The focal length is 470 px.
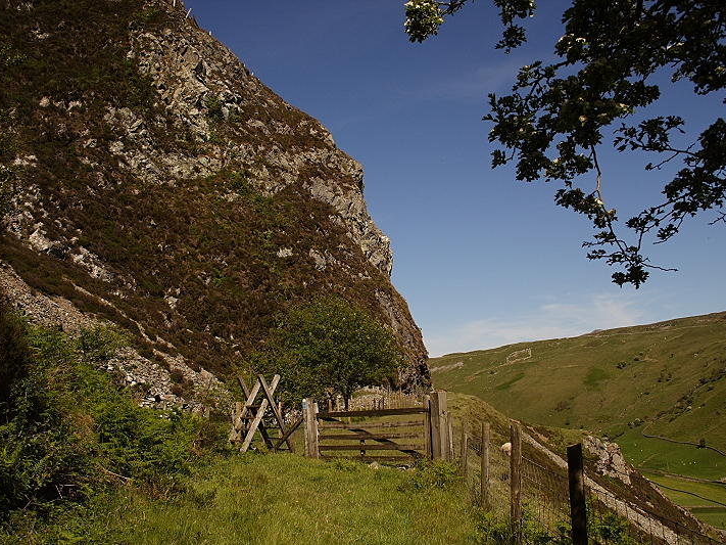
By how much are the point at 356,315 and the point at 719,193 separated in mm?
32125

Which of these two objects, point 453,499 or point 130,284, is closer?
point 453,499

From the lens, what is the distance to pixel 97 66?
53254 mm

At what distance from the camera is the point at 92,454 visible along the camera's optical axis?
7640 mm

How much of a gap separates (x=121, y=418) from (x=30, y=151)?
42.5 metres

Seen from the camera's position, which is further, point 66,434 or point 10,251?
point 10,251

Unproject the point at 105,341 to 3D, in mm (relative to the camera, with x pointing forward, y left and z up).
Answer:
(21264, 11579, -3080)

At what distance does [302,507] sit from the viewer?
8.62m

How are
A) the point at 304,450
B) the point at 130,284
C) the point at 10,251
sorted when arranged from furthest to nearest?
the point at 130,284 → the point at 10,251 → the point at 304,450

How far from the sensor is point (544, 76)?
15.7ft

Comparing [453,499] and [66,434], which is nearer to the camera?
[66,434]

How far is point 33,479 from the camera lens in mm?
6120

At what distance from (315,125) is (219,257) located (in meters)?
33.8

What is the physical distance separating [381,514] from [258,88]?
71.9 metres

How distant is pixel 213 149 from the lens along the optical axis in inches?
2184

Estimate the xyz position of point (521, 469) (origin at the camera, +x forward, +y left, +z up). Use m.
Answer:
(7.53, -2.53, -3.15)

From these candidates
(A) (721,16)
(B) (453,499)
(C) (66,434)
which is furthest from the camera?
(B) (453,499)

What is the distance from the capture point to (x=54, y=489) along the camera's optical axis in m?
6.83

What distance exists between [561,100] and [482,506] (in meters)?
7.92

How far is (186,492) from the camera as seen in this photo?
7.91m

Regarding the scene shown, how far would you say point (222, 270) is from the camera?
4504 cm

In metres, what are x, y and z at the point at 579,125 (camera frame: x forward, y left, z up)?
(4.23, -1.95, 1.32)

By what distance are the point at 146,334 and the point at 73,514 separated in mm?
30198
